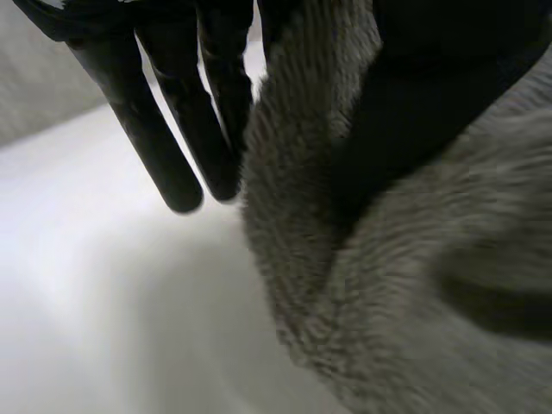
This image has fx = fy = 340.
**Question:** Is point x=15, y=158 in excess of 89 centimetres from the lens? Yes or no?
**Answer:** No

